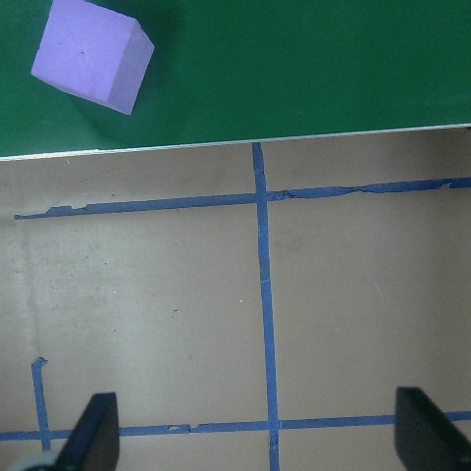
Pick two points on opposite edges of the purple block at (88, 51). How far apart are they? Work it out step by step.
Real size ~ 7.7 cm
Endpoints: (43, 35), (146, 72)
Apparent size = sqrt((146 - 43)**2 + (72 - 35)**2) = 109 px
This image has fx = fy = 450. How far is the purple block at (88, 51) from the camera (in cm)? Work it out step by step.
Depth = focal length * real size / apparent size = 450 * 7.7 / 109 = 31.8 cm
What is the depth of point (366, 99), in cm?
36.5
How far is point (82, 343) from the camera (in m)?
0.477
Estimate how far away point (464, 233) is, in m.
0.448
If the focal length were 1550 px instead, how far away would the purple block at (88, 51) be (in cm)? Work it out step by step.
Depth = focal length * real size / apparent size = 1550 * 7.7 / 109 = 109.5 cm
